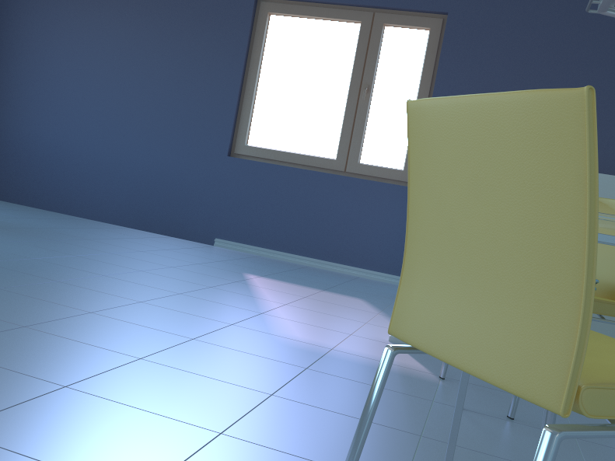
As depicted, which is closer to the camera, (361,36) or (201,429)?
(201,429)

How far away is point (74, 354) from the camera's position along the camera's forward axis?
5.95ft

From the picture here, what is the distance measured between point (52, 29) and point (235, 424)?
5173 millimetres

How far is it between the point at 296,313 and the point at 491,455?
4.91ft

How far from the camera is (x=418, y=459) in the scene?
1.53m

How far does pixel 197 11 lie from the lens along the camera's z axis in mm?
5432

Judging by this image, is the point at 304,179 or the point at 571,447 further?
the point at 304,179

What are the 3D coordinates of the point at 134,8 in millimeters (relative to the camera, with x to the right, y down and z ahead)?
(-1423, -1826, 5578)

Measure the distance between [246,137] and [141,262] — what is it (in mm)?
1910

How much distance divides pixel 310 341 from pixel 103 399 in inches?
44.2

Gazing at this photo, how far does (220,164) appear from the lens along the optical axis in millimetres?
5389

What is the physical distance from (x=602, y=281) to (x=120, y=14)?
15.0 ft

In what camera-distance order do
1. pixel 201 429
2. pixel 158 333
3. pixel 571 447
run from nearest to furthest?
1. pixel 201 429
2. pixel 571 447
3. pixel 158 333

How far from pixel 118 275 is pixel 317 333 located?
1058 mm

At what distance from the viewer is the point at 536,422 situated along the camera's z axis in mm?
2026

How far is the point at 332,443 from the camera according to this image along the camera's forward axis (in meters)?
1.53

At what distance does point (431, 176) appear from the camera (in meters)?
1.01

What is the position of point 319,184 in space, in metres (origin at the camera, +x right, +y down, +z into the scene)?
(0.09, -0.34, 5.18)

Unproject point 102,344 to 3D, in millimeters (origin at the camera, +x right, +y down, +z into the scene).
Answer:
(-592, 328, 1965)

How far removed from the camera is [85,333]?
205cm

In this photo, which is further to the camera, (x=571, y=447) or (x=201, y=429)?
(x=571, y=447)

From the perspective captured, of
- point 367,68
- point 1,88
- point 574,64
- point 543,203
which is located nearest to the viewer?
point 543,203

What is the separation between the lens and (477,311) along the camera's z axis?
0.92m
